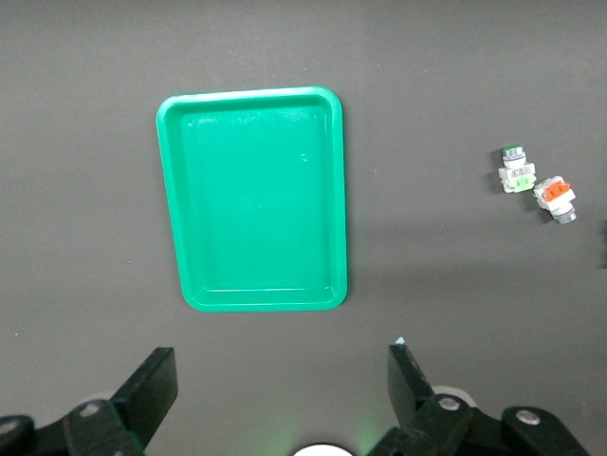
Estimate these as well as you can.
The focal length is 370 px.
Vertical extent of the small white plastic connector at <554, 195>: 3.4 cm
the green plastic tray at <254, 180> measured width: 26.5 cm
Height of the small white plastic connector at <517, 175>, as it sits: 2.7 cm
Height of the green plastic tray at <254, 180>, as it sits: 2.9 cm
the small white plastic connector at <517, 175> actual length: 6.3 cm
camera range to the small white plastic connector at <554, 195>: 50.2 cm
